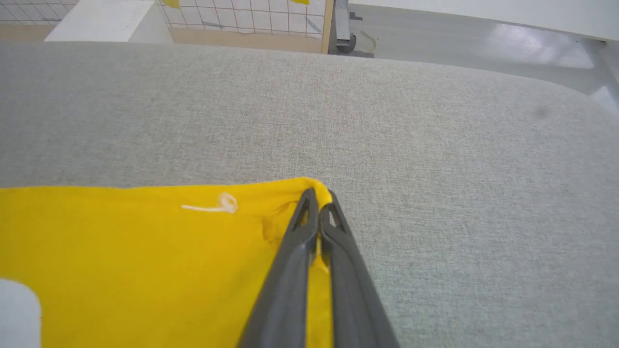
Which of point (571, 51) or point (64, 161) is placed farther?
point (571, 51)

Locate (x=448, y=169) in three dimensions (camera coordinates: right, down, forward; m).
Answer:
(0.097, -0.003, 0.166)

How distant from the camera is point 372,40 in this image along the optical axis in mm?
797

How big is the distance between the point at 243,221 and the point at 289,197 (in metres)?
0.028

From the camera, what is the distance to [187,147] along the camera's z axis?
159 mm

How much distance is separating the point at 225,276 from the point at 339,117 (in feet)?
0.429

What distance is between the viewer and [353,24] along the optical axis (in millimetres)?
810

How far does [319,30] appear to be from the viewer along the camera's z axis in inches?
26.44

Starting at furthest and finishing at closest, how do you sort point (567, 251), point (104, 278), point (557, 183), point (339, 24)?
point (339, 24)
point (557, 183)
point (567, 251)
point (104, 278)

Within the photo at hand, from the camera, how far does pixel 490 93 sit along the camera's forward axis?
0.709ft

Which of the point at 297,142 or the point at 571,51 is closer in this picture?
the point at 297,142

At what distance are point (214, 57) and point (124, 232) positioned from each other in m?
0.162

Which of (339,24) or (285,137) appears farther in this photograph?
(339,24)

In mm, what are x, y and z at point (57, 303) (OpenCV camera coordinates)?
(-123, 63, 109)

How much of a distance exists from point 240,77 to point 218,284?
159 mm

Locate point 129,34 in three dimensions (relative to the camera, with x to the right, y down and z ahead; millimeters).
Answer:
(-429, -332, 552)

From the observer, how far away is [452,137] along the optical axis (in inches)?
7.16

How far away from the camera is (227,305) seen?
0.376 ft

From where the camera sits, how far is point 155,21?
24.79 inches

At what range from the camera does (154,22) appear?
2.043 feet

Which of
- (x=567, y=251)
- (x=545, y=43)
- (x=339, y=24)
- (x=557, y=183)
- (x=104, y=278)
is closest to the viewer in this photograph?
(x=104, y=278)

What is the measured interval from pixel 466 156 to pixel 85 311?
245 millimetres

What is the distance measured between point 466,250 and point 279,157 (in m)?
0.128
